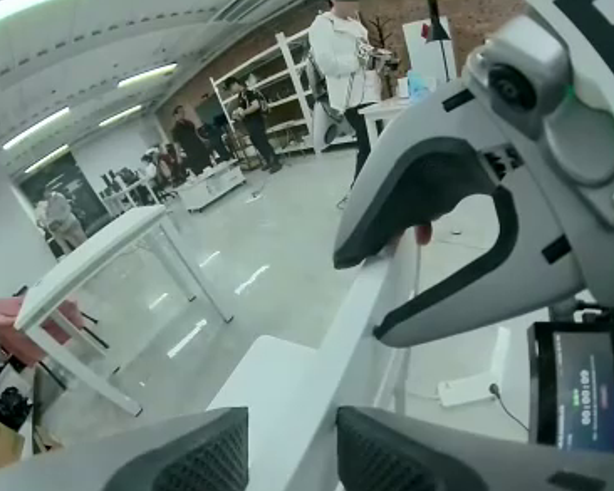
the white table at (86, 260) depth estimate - 83 cm
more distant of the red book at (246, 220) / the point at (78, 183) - not found
